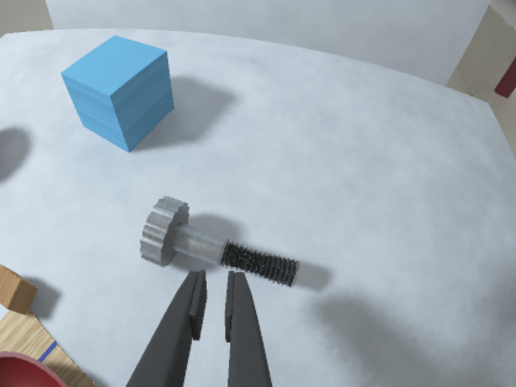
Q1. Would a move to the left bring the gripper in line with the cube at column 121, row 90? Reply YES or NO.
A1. YES

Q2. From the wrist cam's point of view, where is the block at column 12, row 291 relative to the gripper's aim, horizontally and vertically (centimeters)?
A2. left 12.0 centimeters / down 3.1 centimeters

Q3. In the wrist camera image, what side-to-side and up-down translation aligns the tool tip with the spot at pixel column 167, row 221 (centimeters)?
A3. left 2.8 centimeters / up 0.7 centimeters

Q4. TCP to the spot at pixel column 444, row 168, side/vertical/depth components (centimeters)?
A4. right 19.1 centimeters / up 1.2 centimeters / forward 12.7 centimeters

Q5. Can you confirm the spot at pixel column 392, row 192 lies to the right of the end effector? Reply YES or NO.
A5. YES

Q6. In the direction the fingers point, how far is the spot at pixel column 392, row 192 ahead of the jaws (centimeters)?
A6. approximately 10.4 centimeters

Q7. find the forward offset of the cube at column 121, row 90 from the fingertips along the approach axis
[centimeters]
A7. approximately 8.7 centimeters

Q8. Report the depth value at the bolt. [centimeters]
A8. approximately 14.5 centimeters

